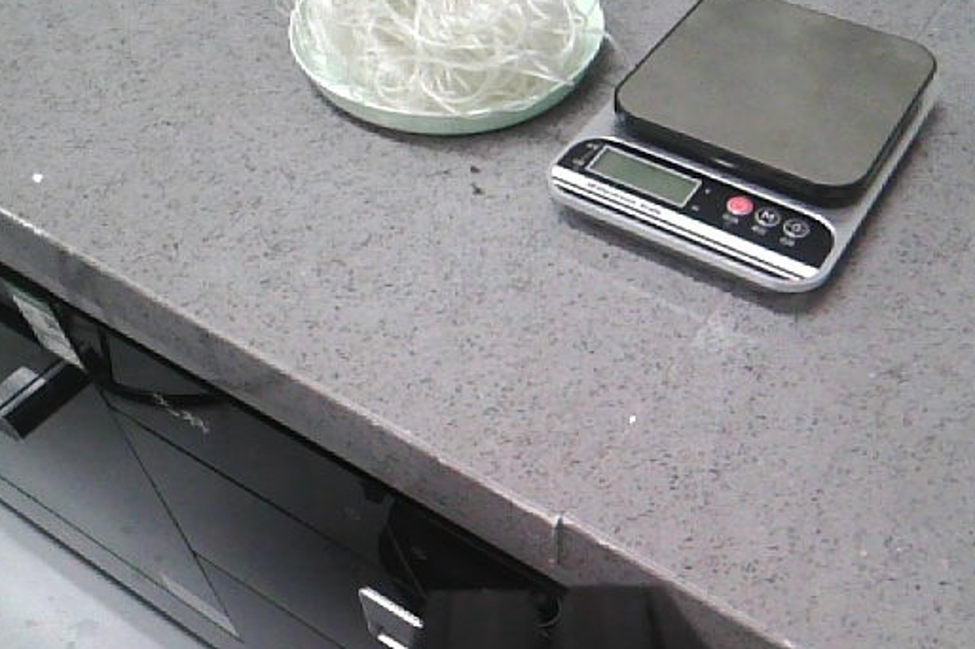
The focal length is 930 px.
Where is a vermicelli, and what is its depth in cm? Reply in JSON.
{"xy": [442, 25], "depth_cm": 49.1}
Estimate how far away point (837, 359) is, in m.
0.42
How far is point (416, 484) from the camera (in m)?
0.42
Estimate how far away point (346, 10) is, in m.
0.51
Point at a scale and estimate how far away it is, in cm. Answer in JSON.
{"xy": [752, 135], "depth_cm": 46.4}
